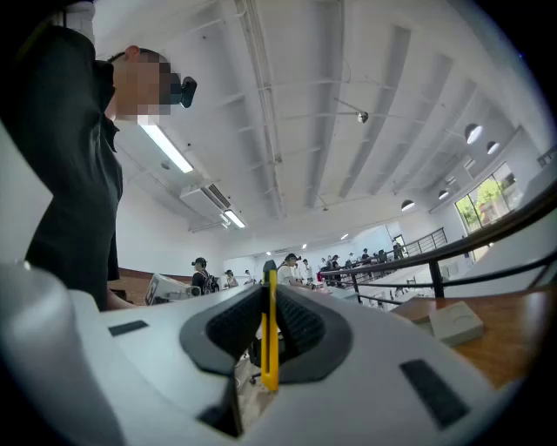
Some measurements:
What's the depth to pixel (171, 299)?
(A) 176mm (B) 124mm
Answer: (A) 176mm
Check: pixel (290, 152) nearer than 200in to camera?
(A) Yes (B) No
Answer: (A) Yes
